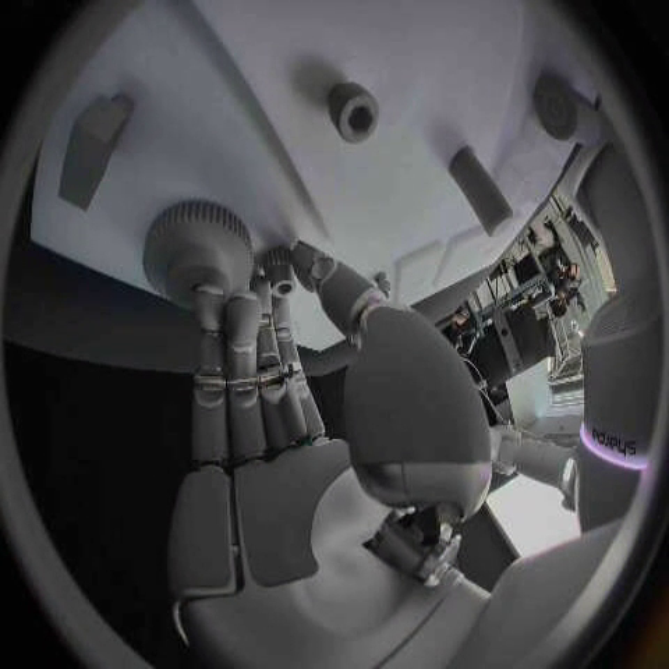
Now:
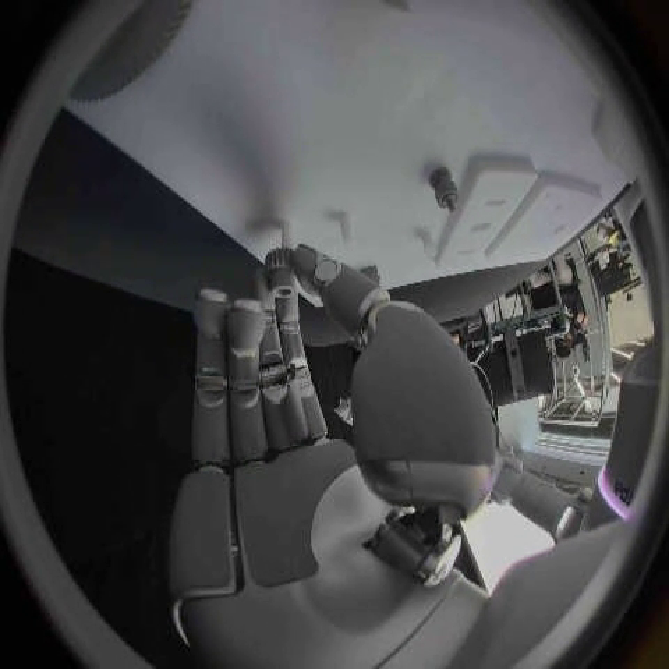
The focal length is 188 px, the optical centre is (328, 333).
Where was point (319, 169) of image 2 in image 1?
[311, 298]
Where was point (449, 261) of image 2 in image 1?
[407, 300]
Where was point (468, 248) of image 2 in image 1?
[418, 290]
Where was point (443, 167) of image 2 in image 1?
[380, 271]
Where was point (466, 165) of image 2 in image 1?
[394, 264]
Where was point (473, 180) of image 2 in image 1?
[400, 270]
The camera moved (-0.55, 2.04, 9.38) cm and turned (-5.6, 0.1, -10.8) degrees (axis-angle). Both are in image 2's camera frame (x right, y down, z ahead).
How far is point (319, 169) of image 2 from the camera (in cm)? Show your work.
Match in image 1: (311, 298)
Lens distortion: too large to triangulate
Depth ~ 8.2 cm
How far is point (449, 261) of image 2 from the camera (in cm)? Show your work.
Match in image 1: (407, 300)
Lens distortion: too large to triangulate
Depth ~ 18.2 cm
